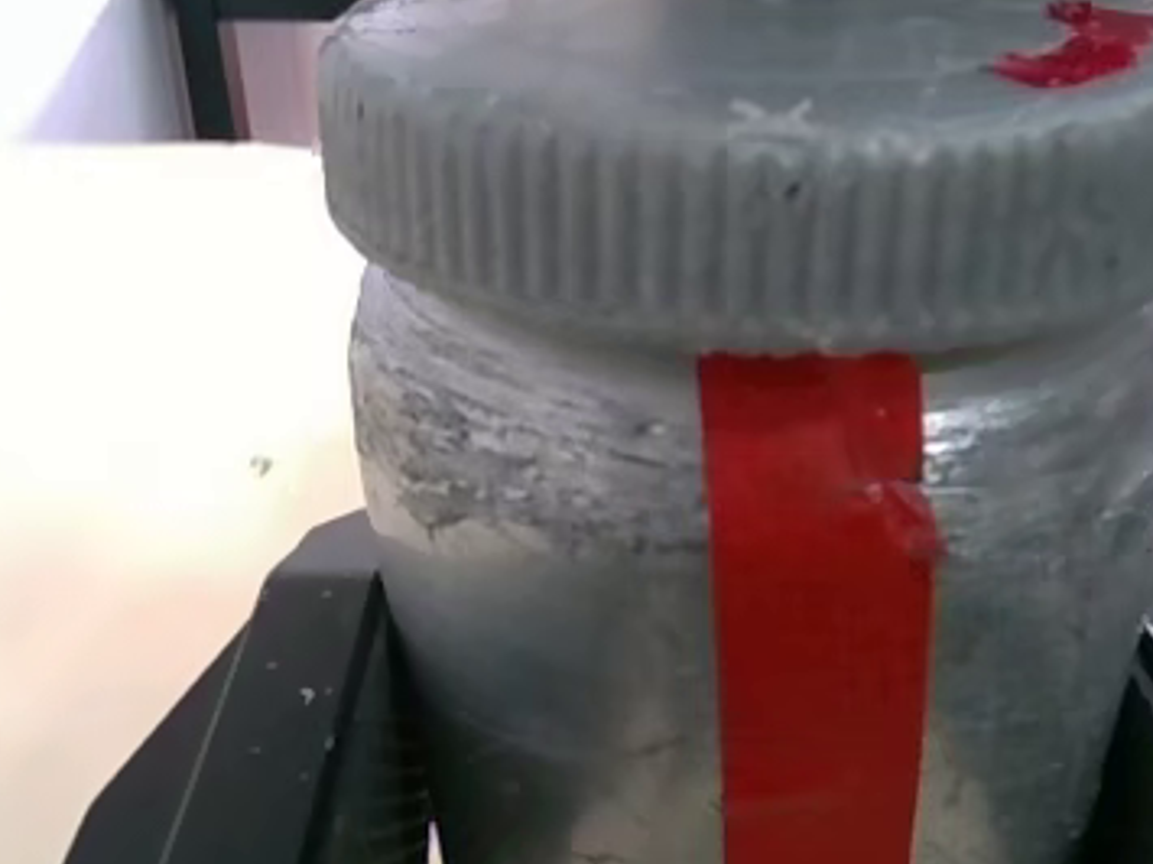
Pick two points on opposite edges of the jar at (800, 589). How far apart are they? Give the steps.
Actual size ~ 4.1 cm
Opposite edges: (388, 589), (1148, 589)
Size in pixels = 1148 - 388 = 760 px
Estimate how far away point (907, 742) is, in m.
0.06
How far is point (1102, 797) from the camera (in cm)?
7.2
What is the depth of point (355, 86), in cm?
6.1
